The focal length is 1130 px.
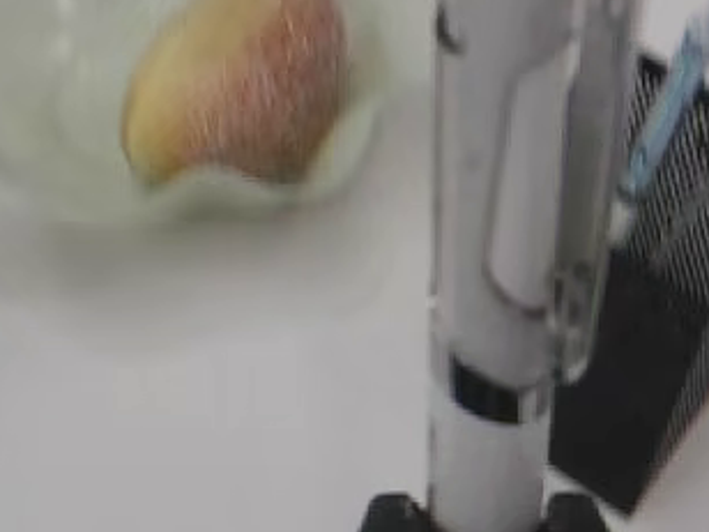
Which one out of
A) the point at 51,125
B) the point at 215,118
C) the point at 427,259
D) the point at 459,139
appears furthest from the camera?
the point at 51,125

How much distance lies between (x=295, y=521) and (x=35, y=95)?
21.4 centimetres

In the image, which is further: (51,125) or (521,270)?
(51,125)

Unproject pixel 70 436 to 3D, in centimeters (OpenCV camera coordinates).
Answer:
(-9.0, 5.5, 37.7)

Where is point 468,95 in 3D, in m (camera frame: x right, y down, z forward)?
(0.008, -0.013, 0.084)

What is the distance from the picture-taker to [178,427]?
0.38m

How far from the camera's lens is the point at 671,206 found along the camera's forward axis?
332 millimetres

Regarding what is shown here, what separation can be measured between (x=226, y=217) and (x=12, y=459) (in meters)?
0.12

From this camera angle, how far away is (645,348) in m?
0.30

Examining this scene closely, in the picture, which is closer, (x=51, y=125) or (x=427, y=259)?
(x=427, y=259)

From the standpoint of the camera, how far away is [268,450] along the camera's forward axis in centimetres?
37.3

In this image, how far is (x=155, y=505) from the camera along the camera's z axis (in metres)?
0.36

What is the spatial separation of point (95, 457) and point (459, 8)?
1.030 ft

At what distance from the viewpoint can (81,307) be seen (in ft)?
1.34

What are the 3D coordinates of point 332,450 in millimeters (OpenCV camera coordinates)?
(-7, 60, 373)

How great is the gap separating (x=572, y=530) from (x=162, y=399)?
0.29 m

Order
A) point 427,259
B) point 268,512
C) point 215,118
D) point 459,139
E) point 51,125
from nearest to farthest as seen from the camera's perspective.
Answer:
point 459,139 → point 268,512 → point 215,118 → point 427,259 → point 51,125

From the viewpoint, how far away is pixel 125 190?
0.44 m

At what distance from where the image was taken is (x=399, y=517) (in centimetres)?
10.9

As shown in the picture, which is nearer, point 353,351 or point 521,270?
point 521,270

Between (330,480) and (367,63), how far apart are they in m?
0.17

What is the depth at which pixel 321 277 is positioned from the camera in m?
0.42

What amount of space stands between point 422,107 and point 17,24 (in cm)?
16.5
